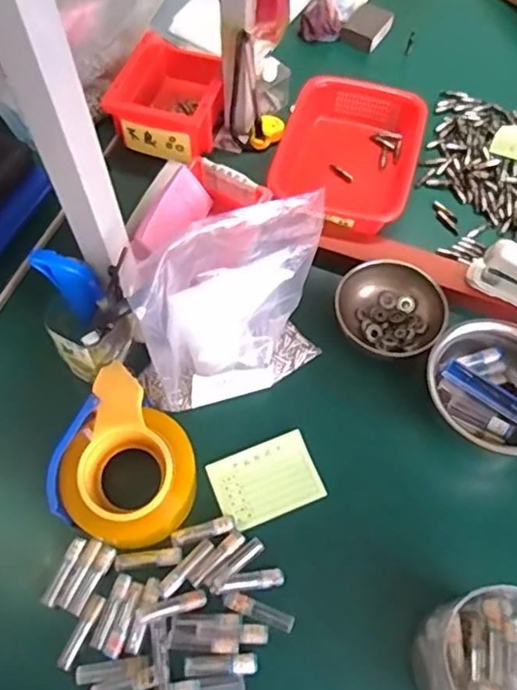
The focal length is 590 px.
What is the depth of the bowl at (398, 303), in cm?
61.8
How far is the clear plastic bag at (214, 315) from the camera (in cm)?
53.2
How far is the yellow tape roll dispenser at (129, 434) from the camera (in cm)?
53.4
